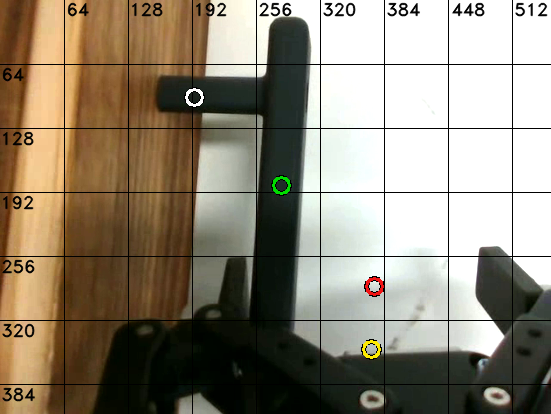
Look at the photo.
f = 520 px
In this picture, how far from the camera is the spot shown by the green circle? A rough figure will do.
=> 171 millimeters.
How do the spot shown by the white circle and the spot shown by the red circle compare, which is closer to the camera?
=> The spot shown by the white circle.
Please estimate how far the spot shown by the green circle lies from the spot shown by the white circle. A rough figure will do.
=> 46 millimeters.
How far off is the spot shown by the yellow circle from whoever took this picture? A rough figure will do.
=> 224 millimeters.
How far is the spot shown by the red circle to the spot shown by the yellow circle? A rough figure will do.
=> 27 millimeters.
